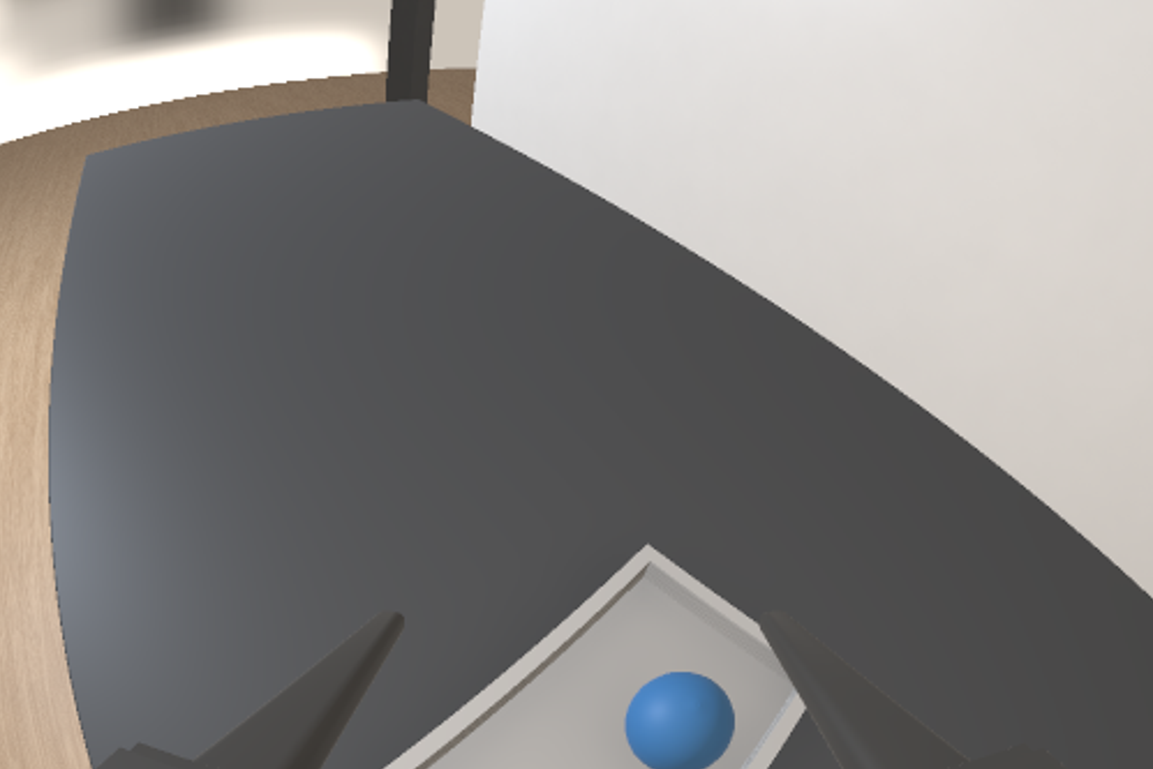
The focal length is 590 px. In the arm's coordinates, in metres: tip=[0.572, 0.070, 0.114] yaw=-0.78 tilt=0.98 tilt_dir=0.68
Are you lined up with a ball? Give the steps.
Ball: pixel (680, 723)
Where the gripper would land if lowered vertically: (531, 762)
Gap right in the picture ~ 0.049 m
Gap up in the picture ~ 0.005 m
Picture right, in the arm's axes = (cos(yaw), sin(yaw)) = (cos(-0.78), sin(-0.78)) = (0.711, -0.703)
Picture up, in the arm's axes = (-sin(yaw), cos(yaw)) = (0.703, 0.711)
Move = gap right * picture right + gap up * picture up = 0.049 * (0.711, -0.703) + 0.005 * (0.703, 0.711) = (0.038, -0.031) m
New position = tip + move = (0.572, 0.070) + (0.038, -0.031) = (0.610, 0.039) m
Distance to move = sqrt(0.038**2 + (-0.031)**2) = 0.049 m
Lined up (within 0.02 m)? 0.049 >= 0.02, so no
